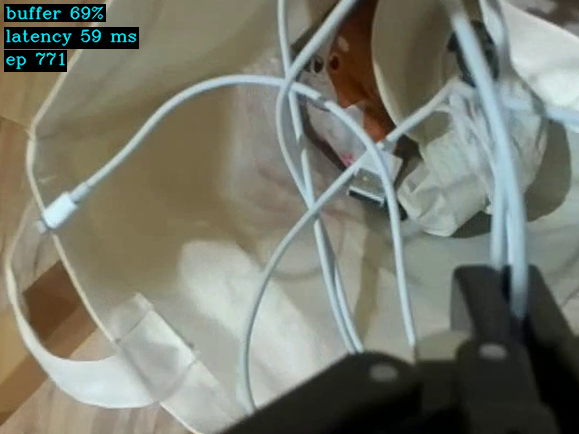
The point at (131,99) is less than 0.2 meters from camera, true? nope
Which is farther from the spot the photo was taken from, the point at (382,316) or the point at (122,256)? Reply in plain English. I'd go with the point at (382,316).
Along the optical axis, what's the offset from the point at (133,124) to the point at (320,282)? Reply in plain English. It's 0.088 meters deeper.
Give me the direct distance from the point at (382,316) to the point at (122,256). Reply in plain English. I get 0.189 meters.
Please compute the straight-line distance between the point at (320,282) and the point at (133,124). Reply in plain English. 0.152 meters
